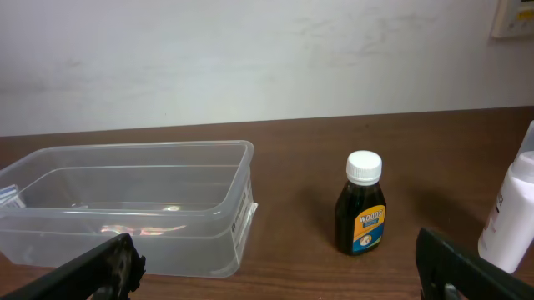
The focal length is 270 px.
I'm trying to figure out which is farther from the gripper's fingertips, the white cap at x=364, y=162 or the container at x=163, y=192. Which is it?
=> The container.
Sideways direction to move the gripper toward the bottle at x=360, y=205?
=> Right.
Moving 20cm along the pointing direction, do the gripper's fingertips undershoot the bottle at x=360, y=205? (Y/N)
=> N.
